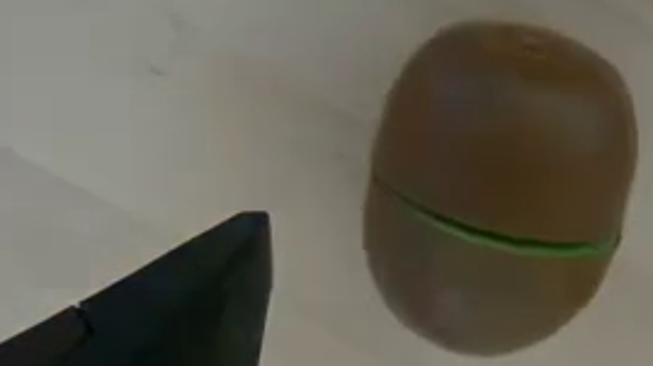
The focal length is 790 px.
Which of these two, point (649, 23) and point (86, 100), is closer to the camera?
point (649, 23)

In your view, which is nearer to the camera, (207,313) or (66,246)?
(207,313)

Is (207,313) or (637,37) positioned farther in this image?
(637,37)

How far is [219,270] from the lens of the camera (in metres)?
0.086

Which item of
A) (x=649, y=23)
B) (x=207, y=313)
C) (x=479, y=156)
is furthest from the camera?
(x=649, y=23)

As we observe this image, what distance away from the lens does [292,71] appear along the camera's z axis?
0.193 meters

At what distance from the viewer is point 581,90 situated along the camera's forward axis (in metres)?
0.152

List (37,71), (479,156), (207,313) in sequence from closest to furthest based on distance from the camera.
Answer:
(207,313) → (479,156) → (37,71)

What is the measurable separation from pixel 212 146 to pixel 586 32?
0.315 ft

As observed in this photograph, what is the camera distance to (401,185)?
157 mm

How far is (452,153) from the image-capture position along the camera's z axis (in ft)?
0.496

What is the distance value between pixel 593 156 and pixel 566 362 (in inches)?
2.84

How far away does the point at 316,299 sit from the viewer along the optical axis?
207 millimetres

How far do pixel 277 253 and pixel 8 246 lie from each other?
0.071 m

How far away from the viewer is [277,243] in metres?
0.205

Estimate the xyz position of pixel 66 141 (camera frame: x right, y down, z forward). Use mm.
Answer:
(-65, -11, 206)

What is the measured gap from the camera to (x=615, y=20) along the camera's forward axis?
0.178 metres

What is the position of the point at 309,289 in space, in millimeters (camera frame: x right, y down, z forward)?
(-4, 27, 207)

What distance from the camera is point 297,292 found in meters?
0.207

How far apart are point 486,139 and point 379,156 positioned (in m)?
0.024

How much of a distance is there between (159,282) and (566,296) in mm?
100

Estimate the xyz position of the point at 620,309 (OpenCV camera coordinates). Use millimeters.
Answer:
(75, 32, 196)

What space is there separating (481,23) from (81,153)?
10.7 cm
